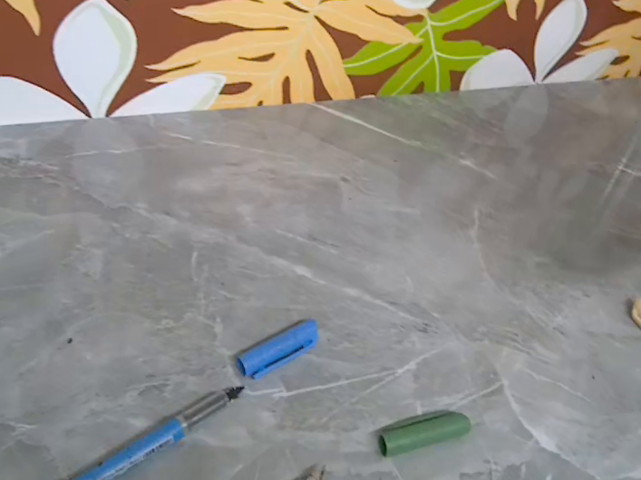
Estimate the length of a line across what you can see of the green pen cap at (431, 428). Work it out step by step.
Real size ≈ 6.0 cm
Endpoints: (378, 445), (468, 417)
Size in the image = √((468 − 378)² + (445 − 417)²) = 94 px
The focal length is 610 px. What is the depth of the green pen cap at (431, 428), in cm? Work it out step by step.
Depth = focal length × real size / size in the image = 610 × 6.0 / 94 = 38.9 cm
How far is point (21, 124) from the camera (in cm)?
51.5
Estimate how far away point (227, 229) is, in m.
0.470
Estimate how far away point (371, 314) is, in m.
0.435
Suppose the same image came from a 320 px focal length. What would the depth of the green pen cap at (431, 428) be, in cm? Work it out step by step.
Depth = focal length × real size / size in the image = 320 × 6.0 / 94 = 20.4 cm
